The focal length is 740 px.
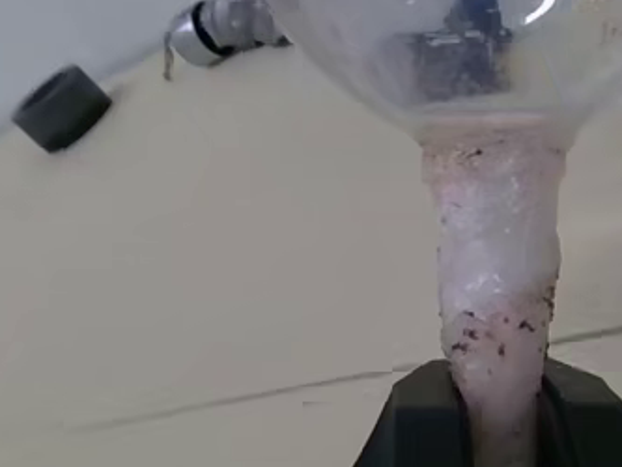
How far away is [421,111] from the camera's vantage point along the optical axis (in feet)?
0.277

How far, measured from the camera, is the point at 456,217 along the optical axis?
3.15 inches

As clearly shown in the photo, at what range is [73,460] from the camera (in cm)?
27.8

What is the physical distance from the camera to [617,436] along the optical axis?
7.0cm

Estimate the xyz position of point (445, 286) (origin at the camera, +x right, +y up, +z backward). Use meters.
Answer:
(0.015, -0.006, -0.081)

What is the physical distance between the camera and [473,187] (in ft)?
0.260

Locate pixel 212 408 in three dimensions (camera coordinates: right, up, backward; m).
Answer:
(-0.033, -0.059, -0.251)

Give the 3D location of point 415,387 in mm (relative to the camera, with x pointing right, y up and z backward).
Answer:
(12, -18, -82)

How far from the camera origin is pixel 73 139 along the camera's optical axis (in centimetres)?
60.2

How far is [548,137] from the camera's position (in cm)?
7.9

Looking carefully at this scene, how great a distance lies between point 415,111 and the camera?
3.35 inches

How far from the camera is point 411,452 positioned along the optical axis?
6.9 cm
